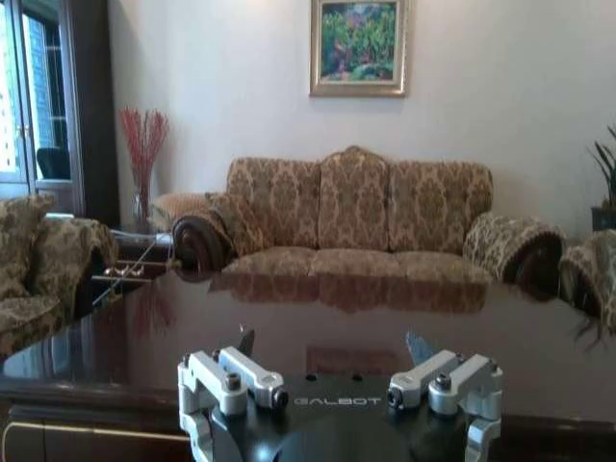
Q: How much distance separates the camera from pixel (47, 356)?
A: Roughly 0.75 metres
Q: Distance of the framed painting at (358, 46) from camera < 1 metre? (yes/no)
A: No
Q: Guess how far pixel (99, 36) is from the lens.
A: Roughly 2.69 metres
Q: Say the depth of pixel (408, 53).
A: Roughly 2.61 metres
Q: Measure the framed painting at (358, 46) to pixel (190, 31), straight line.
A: Roughly 1.49 metres
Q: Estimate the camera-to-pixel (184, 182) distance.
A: Roughly 2.89 metres
